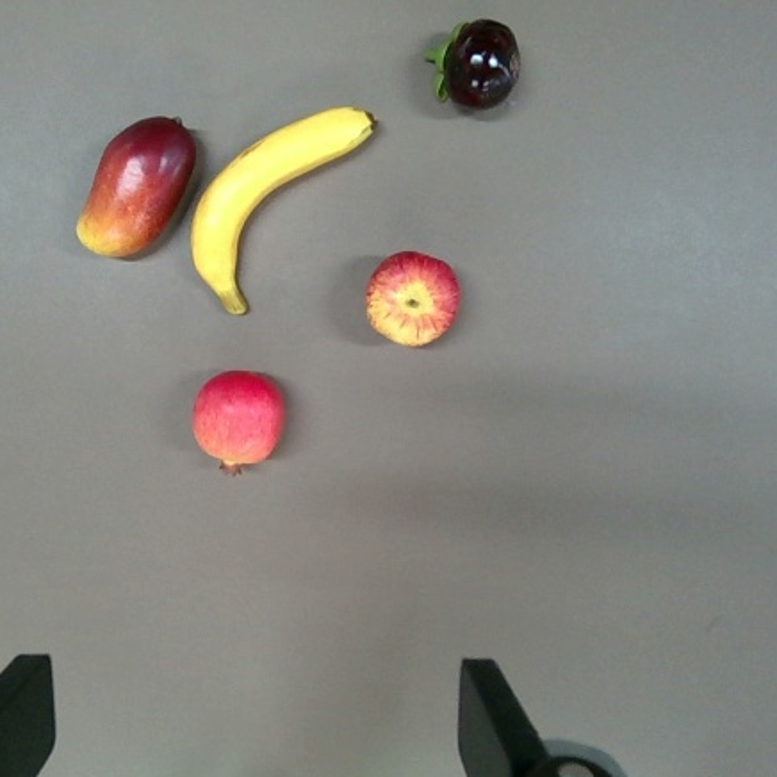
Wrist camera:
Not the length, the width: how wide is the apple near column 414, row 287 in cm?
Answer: approx. 7.2 cm
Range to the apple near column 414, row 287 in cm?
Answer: approx. 52.8 cm
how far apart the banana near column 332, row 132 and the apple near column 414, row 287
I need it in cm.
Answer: approx. 13.7 cm
